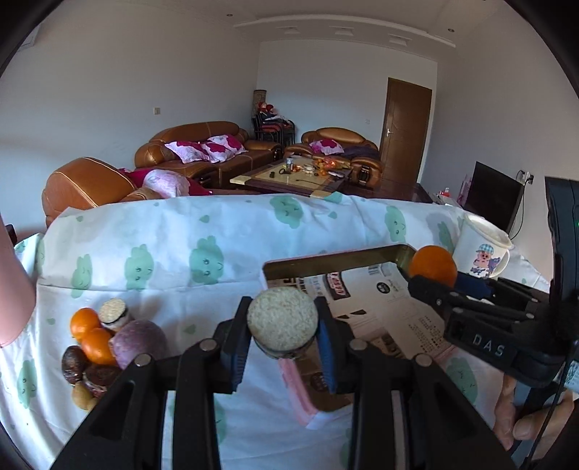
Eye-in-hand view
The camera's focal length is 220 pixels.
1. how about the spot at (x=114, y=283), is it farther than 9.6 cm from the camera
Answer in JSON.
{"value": true}
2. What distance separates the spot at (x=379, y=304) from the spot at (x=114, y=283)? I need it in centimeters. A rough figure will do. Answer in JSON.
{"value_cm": 32}
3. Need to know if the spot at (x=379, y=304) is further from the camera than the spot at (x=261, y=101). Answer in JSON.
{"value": false}
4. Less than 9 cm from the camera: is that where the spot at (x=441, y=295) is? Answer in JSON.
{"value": false}
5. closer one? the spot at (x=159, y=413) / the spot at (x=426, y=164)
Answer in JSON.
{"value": "spot at (x=159, y=413)"}
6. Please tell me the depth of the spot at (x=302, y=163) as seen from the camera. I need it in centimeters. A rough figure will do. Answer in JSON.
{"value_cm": 211}
